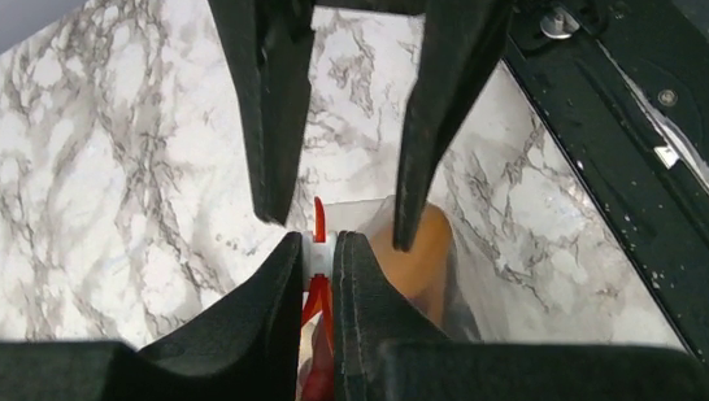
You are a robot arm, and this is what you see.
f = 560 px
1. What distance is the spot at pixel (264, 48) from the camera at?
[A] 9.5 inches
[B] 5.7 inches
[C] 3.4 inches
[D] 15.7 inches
[B] 5.7 inches
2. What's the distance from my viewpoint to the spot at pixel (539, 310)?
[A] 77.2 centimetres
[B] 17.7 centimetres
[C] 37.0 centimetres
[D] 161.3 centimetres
[C] 37.0 centimetres
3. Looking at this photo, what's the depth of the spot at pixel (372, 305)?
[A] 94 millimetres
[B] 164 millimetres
[A] 94 millimetres
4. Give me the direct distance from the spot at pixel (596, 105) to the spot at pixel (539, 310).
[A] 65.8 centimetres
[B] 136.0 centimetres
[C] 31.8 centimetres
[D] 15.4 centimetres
[D] 15.4 centimetres
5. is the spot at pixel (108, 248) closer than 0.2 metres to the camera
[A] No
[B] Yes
[A] No
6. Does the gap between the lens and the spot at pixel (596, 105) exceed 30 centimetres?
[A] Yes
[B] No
[A] Yes
